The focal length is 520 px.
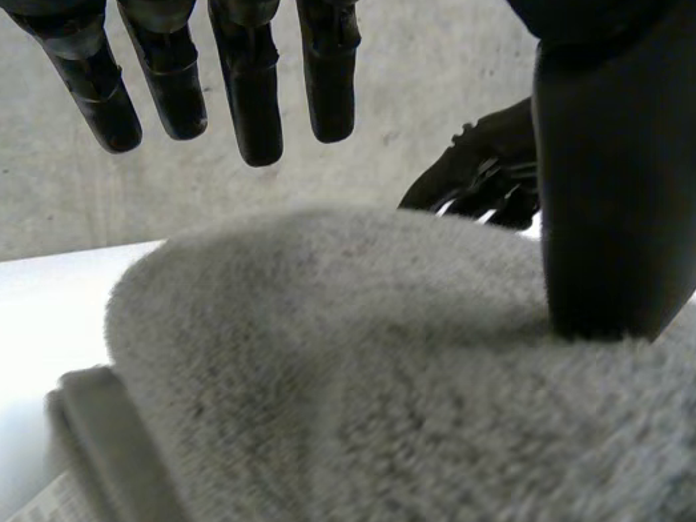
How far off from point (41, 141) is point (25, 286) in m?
0.161

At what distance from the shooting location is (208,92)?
613mm

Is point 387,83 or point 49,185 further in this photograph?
point 387,83

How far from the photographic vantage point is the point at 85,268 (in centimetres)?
49.9

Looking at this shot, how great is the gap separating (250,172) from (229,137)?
5.0cm

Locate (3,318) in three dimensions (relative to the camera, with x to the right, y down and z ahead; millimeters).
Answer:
(-258, 43, 383)

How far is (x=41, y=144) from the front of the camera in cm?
52.1

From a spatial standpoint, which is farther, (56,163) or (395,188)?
(395,188)

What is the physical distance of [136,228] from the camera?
1.939 ft

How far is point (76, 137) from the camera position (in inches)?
21.22

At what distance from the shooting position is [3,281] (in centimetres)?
46.1

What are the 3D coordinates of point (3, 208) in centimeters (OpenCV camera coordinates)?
(-33.9, -5.2, 50.9)

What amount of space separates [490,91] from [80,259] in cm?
70.0

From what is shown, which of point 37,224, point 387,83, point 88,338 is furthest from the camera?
point 387,83

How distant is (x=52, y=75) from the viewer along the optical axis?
51.7 centimetres

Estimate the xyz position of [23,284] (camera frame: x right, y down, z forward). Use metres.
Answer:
(-0.287, 0.021, 0.454)

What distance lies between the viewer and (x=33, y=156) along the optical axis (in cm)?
51.9

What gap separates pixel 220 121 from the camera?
629 mm

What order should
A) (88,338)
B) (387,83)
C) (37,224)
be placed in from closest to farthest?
(88,338) → (37,224) → (387,83)

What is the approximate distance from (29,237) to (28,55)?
6.91 inches

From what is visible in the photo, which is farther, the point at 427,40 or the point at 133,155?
the point at 427,40

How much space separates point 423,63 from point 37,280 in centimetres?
60.8

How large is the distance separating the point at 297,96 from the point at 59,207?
1.039ft
